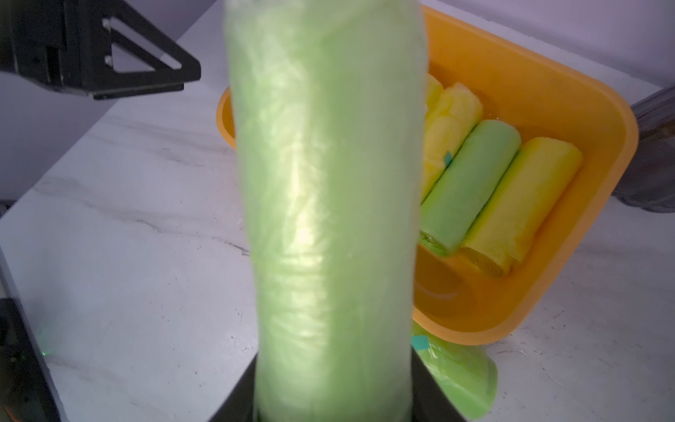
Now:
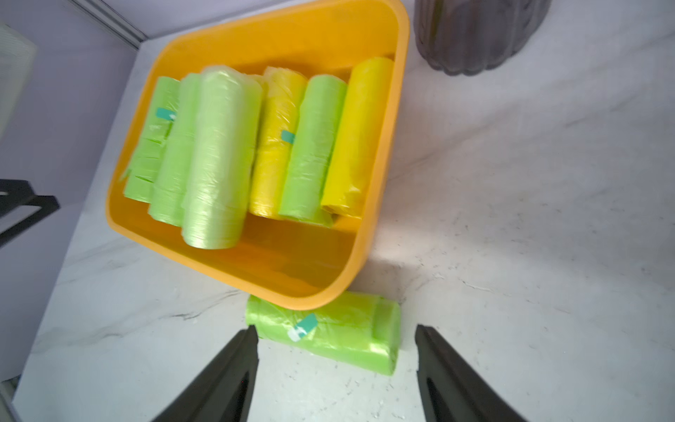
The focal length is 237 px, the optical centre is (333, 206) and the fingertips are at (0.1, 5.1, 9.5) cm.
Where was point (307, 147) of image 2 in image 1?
[470, 183]
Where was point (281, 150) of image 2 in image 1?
[438, 168]
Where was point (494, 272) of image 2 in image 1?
[573, 374]
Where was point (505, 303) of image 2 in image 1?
[573, 404]
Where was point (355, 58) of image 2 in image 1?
[530, 121]
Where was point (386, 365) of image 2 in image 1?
[477, 414]
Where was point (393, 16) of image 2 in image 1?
[621, 128]
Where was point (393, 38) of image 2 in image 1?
[596, 139]
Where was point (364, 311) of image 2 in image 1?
[479, 361]
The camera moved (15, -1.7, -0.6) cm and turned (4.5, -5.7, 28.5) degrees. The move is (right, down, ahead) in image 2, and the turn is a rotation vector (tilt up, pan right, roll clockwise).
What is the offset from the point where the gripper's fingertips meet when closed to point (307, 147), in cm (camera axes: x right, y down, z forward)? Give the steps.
Same point in image 1: (470, 183)
Lens distortion: small
With the camera's turn undone = (470, 183) rotated by (-4.5, 5.7, -28.5) degrees = (475, 129)
Parallax in x = 475 - 307 = 168 px
Pixels from centre = 475 - 333 = 142 px
Depth = (focal length * move right - pixels from centre * move ahead) / parallax = (237 * 15 - 142 * (-0.6)) / 168 = (3555 - (-85.2)) / 168 = 3640.2 / 168 = 21.7 cm
Right of the camera: about -2.3 cm
Down from the camera: about -5.1 cm
Offset = (right, down, depth) - fingertips = (-2.3, -5.1, 21.7) - (0.1, 5.1, 9.5) = (-2.4, -10.2, 12.2) cm
Is that point where the fingertips would close? no
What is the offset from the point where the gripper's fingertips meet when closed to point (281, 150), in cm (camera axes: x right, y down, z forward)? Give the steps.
Same point in image 1: (438, 168)
Lens distortion: small
With the camera's turn undone = (438, 168) rotated by (-4.5, 5.7, -28.5) degrees = (437, 133)
Parallax in x = 437 - 281 = 156 px
Pixels from centre = 437 - 333 = 104 px
Depth = (focal length * move right - pixels from centre * move ahead) / parallax = (237 * 15 - 104 * (-0.6)) / 156 = (3555 - (-62.4)) / 156 = 3617.4 / 156 = 23.2 cm
Right of the camera: about -5.1 cm
Down from the camera: about -5.2 cm
Offset = (right, down, depth) - fingertips = (-5.1, -5.2, 23.2) - (0.1, 5.1, 9.5) = (-5.2, -10.3, 13.7) cm
Is that point where the fingertips would close? no
